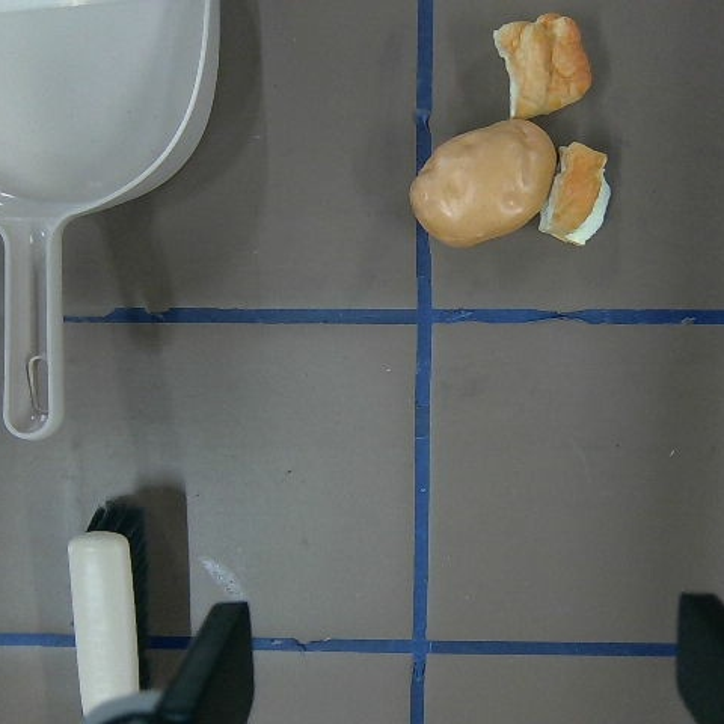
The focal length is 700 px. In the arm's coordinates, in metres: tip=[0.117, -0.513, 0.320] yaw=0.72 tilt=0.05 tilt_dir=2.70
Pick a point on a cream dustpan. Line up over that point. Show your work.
Cream dustpan: pixel (64, 106)
Spot straight below the gripper: (435, 414)
Error right in the picture ≈ -0.242 m
Error up in the picture ≈ 0.212 m
Picture right, in the arm's axes = (cos(yaw), sin(yaw)) = (cos(0.72), sin(0.72)) = (0.752, 0.659)
Picture up, in the arm's axes = (-sin(yaw), cos(yaw)) = (-0.659, 0.752)
Move = error right × picture right + error up × picture up = -0.242 × (0.752, 0.659) + 0.212 × (-0.659, 0.752) = (-0.322, 0.000) m
Goal = tip + move = (0.117, -0.513) + (-0.322, 0.000) = (-0.205, -0.513) m
Length of the move = √((-0.322)² + 0.000²) = 0.322 m
Lined up before the move (within 0.02 m)? 0.322 ≥ 0.02, so no
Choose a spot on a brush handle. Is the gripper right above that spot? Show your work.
Brush handle: pixel (100, 572)
Spot straight below the gripper: (435, 414)
Error right in the picture ≈ -0.216 m
Error up in the picture ≈ -0.090 m
Picture right, in the arm's axes = (cos(yaw), sin(yaw)) = (cos(0.72), sin(0.72)) = (0.752, 0.659)
Picture up, in the arm's axes = (-sin(yaw), cos(yaw)) = (-0.659, 0.752)
Move = error right × picture right + error up × picture up = -0.216 × (0.752, 0.659) + (-0.090) × (-0.659, 0.752) = (-0.103, -0.210) m
Goal = tip + move = (0.117, -0.513) + (-0.103, -0.210) = (0.014, -0.723) m
Length of the move = √((-0.103)² + (-0.210)²) = 0.234 m
Lined up (within 0.02 m)? 0.234 ≥ 0.02, so no
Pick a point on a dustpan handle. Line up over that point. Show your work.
Dustpan handle: pixel (33, 242)
Spot straight below the gripper: (435, 414)
Error right in the picture ≈ -0.233 m
Error up in the picture ≈ 0.117 m
Picture right, in the arm's axes = (cos(yaw), sin(yaw)) = (cos(0.72), sin(0.72)) = (0.752, 0.659)
Picture up, in the arm's axes = (-sin(yaw), cos(yaw)) = (-0.659, 0.752)
Move = error right × picture right + error up × picture up = -0.233 × (0.752, 0.659) + 0.117 × (-0.659, 0.752) = (-0.252, -0.066) m
Goal = tip + move = (0.117, -0.513) + (-0.252, -0.066) = (-0.135, -0.579) m
Length of the move = √((-0.252)² + (-0.066)²) = 0.260 m
Lined up before the move (within 0.02 m)? 0.260 ≥ 0.02, so no
